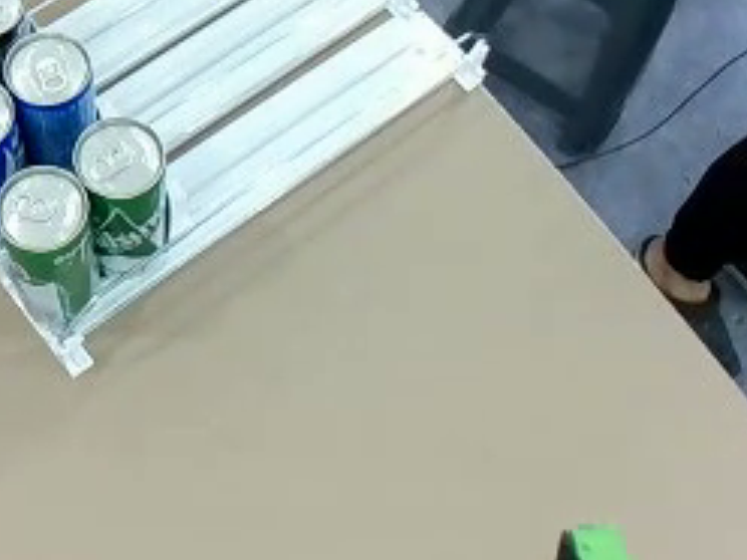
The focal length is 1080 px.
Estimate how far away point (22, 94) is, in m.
0.613
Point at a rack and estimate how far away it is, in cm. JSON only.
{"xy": [257, 43], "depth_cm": 79.4}
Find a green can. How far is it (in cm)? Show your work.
Pixel: (115, 155)
Edge pixels: (93, 201), (163, 184)
Apparent size = sqrt((163 - 93)^2 + (201 - 184)^2) = 72 px
Actual size ≈ 4.0 cm
Distance = focal length * actual size / apparent size = 1080 * 4.0 / 72 = 60.0 cm
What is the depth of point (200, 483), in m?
0.678
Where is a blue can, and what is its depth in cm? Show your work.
Pixel: (49, 73)
Edge pixels: (16, 100), (94, 100)
Apparent size = 94 - 16 = 78 px
Actual size ≈ 4.7 cm
Distance = focal length * actual size / apparent size = 1080 * 4.7 / 78 = 65.1 cm
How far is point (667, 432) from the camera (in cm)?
70.6
